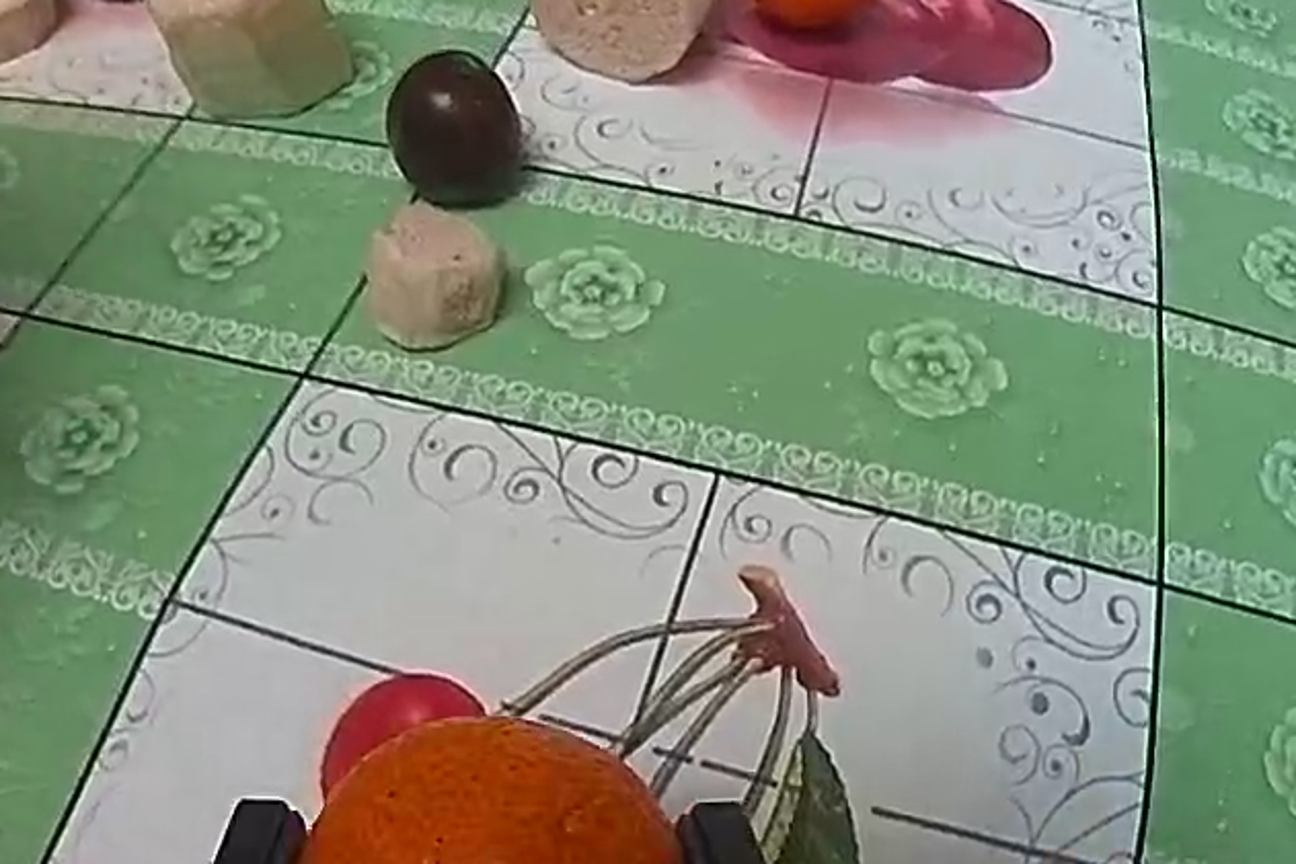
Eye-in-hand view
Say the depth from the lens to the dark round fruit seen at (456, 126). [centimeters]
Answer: 21.2 centimeters
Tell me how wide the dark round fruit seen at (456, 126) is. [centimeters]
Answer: 2.3 centimeters
